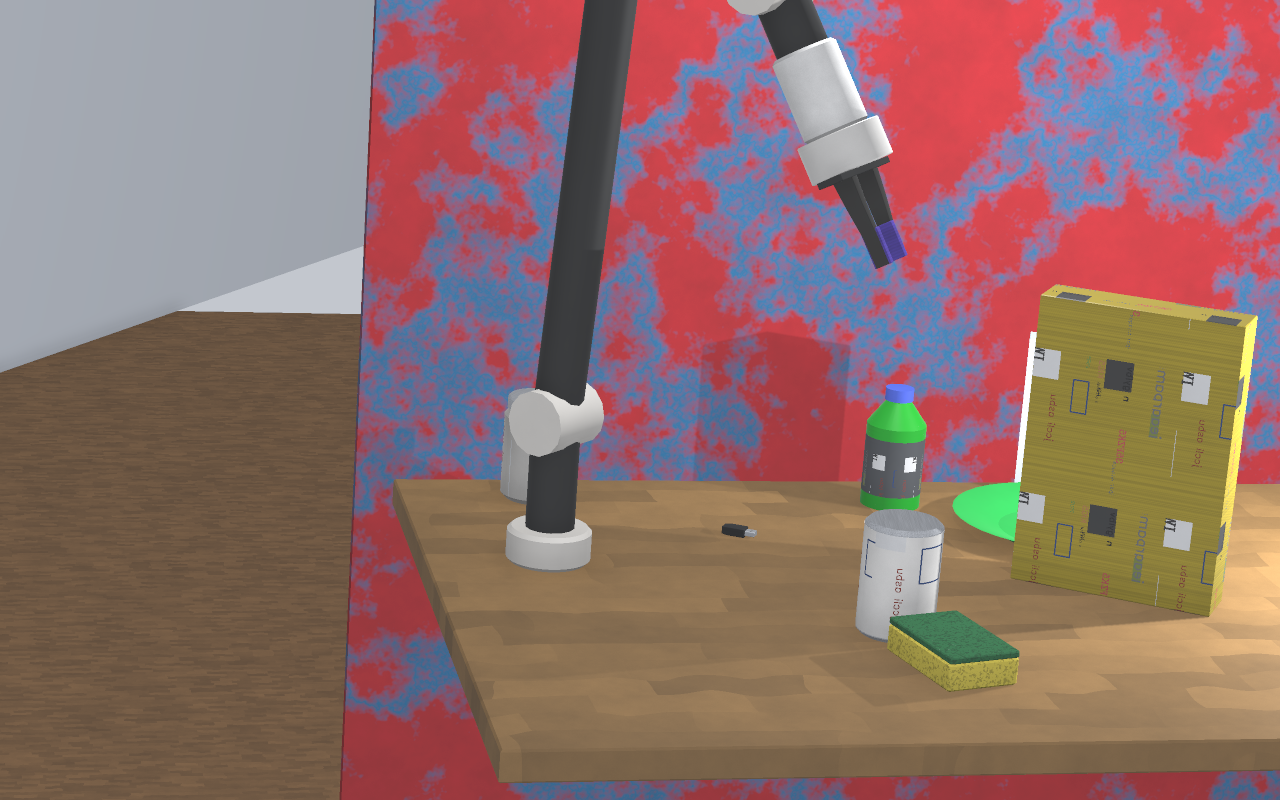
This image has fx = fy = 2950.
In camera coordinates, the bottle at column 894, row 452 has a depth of 10.2 ft.
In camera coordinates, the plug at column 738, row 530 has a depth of 9.8 ft.
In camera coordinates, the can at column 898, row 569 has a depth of 8.9 ft.
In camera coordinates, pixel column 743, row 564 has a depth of 9.6 ft.
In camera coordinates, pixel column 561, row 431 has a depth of 9.2 ft.
